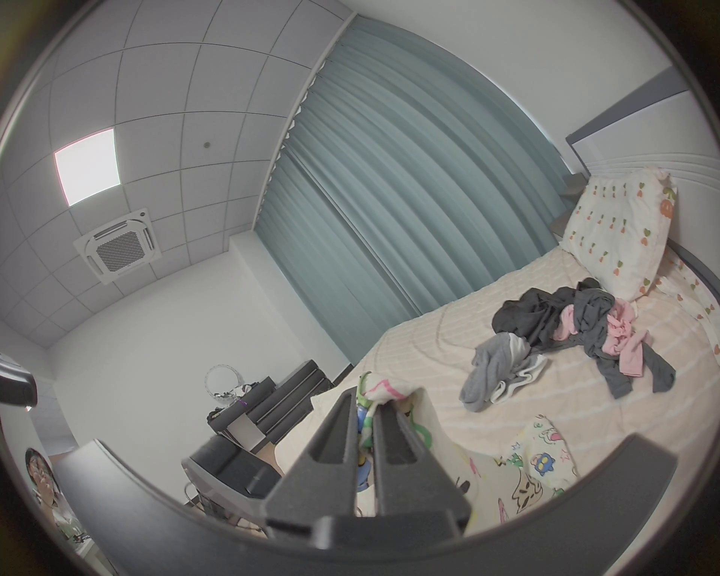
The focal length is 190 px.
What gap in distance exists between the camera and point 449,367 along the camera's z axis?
73.2 centimetres

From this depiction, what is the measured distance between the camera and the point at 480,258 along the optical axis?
136.2 centimetres

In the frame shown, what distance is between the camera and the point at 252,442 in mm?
1942

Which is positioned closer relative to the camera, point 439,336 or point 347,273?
point 439,336

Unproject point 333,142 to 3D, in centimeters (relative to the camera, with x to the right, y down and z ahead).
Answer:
(-25.6, -142.8, 161.9)

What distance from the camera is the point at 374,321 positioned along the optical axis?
7.628ft

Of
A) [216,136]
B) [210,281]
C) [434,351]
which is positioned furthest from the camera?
[210,281]

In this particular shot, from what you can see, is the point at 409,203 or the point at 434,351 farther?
the point at 409,203

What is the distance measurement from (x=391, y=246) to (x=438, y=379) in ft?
4.287

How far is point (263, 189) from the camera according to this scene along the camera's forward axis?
248.6 cm

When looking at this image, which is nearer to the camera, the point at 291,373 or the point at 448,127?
the point at 448,127

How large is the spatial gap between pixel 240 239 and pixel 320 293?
1.724m

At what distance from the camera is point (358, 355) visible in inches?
110.26

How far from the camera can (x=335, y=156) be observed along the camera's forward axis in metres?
1.678

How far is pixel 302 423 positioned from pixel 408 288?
146.4 cm

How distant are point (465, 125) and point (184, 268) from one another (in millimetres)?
4037

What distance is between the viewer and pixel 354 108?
1.351 metres

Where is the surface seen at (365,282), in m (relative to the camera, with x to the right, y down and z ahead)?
(0.068, -0.065, 2.140)

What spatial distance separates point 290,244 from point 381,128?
6.290 feet

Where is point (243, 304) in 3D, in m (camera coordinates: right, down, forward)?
(-1.889, 0.271, 2.887)

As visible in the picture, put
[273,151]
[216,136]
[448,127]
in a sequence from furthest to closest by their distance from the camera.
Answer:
[273,151]
[216,136]
[448,127]

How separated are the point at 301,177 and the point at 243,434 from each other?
332.1 cm

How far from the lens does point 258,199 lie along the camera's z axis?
2622mm
